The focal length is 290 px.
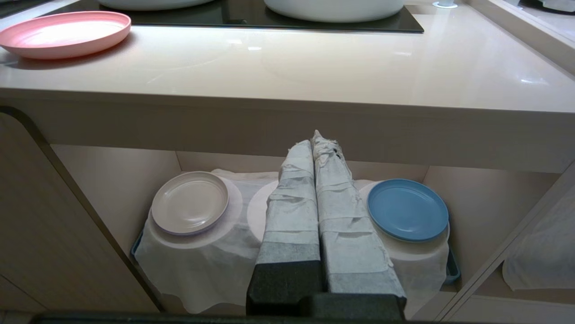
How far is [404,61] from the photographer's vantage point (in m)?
0.44

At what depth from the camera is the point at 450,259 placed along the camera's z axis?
67.8 cm

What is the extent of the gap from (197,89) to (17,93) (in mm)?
239

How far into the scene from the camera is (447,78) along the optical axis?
396mm

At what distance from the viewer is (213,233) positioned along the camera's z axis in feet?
2.28

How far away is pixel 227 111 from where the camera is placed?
1.208ft

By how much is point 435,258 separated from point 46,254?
90.5cm

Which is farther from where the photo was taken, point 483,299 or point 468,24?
point 483,299

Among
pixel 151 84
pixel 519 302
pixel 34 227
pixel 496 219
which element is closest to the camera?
pixel 151 84

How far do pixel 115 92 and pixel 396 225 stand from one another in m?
0.64

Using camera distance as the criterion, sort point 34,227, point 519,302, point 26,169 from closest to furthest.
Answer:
point 26,169 < point 34,227 < point 519,302

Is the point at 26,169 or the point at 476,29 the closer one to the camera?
the point at 26,169

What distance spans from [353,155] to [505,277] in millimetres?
580

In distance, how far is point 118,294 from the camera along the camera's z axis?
0.82 metres

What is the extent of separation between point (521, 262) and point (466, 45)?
1.733ft

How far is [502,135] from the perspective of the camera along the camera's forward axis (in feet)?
1.19

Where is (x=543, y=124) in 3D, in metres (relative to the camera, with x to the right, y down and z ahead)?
(0.307, -0.051, 0.346)

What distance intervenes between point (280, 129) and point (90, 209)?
0.44 m

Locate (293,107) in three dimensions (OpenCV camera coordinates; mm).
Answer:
(5, -71, 356)

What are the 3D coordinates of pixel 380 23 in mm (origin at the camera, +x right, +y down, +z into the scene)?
(185, -288, 581)

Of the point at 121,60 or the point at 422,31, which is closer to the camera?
the point at 121,60

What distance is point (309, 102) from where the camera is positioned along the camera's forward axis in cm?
35.0

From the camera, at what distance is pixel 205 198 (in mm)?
758
